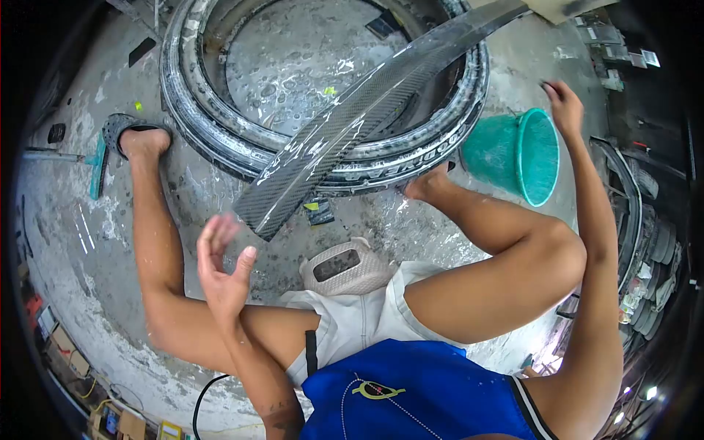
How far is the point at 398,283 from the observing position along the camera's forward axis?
1.383 ft

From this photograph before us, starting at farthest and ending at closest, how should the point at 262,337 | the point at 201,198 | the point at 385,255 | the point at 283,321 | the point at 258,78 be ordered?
the point at 385,255 → the point at 201,198 → the point at 258,78 → the point at 283,321 → the point at 262,337

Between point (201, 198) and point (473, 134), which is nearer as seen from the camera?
point (201, 198)

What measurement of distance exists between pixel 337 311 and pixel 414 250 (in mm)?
396

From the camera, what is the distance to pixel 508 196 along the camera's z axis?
80.6cm

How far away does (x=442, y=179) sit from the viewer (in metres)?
0.502

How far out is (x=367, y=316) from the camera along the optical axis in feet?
1.322

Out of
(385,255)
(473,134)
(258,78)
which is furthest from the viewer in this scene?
(385,255)

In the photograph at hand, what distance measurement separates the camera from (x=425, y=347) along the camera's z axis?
333mm

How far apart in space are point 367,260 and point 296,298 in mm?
188

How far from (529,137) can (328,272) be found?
777 millimetres

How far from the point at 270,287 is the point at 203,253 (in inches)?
15.35

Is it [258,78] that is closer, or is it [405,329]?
[405,329]

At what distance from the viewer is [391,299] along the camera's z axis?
0.410 m

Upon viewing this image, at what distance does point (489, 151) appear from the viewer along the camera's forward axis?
1.676 ft

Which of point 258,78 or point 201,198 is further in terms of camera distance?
point 201,198

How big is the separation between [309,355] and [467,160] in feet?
2.215

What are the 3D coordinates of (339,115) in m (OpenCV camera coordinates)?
(-0.029, -0.160, 0.285)

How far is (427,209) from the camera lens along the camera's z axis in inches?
27.28

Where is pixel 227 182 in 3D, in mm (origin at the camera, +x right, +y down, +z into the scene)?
(-342, -124, 496)

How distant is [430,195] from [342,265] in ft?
1.047

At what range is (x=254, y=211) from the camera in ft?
0.964

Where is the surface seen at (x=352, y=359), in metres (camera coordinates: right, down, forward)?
(-0.014, 0.217, 0.338)
